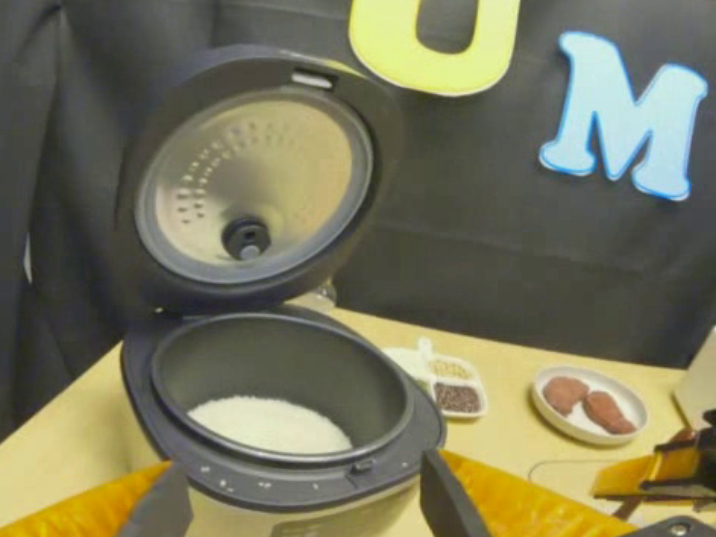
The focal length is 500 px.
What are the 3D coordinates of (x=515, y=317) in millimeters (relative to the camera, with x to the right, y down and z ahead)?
(335, 122, 992)

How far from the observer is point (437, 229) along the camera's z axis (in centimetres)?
91.3

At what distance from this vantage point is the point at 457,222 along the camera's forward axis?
90.9 centimetres

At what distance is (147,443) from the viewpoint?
29.0 centimetres

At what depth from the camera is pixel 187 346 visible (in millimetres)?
415

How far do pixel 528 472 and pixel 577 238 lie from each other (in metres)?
0.570

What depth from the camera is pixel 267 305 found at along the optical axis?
0.499 meters

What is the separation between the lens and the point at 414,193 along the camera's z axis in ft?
2.903

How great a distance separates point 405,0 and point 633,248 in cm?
74.3

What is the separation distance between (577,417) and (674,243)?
1.845 feet

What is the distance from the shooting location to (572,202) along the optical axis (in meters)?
0.904

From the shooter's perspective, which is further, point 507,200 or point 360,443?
point 507,200

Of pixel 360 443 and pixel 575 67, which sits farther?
pixel 575 67

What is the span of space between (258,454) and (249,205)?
239mm

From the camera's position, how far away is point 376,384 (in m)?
0.445

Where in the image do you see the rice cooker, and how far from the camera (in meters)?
(281, 440), 0.436 meters

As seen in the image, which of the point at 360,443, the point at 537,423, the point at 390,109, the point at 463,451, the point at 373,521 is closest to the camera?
the point at 373,521

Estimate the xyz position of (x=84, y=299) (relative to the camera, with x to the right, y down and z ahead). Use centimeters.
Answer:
(-58.2, 8.6, 91.9)
